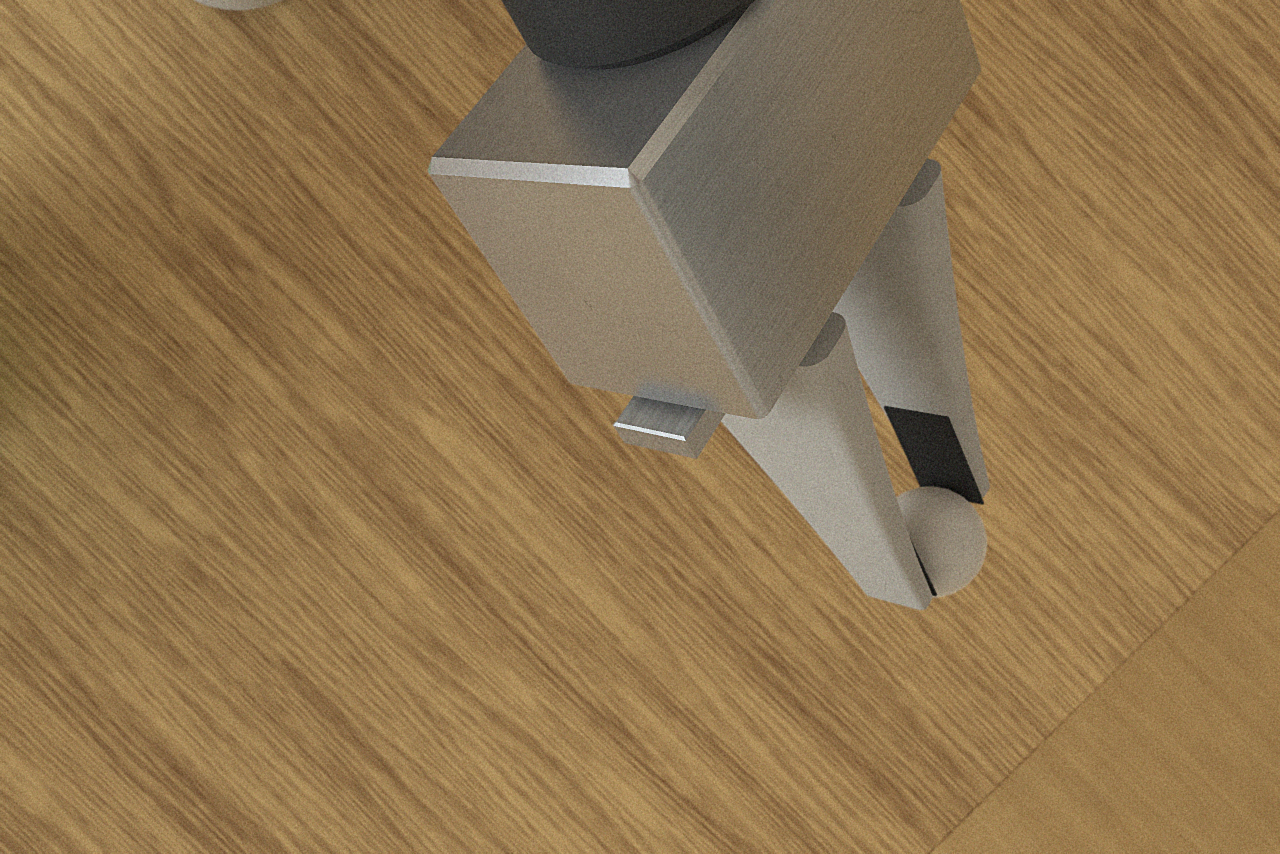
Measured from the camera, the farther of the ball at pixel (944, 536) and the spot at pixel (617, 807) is the spot at pixel (617, 807).
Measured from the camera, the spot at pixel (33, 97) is 0.66 meters away.
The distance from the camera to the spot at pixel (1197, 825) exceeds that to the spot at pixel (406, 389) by 0.77 meters.
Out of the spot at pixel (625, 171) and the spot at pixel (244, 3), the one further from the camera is the spot at pixel (244, 3).
